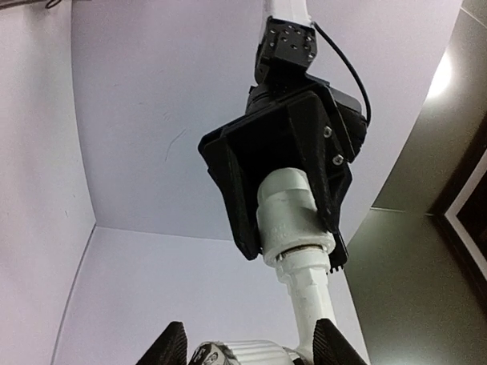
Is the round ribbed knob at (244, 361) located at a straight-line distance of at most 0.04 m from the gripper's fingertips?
Yep
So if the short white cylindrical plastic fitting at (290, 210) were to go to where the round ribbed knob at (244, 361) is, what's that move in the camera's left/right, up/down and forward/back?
Left by 0.021 m, down by 0.046 m, back by 0.056 m
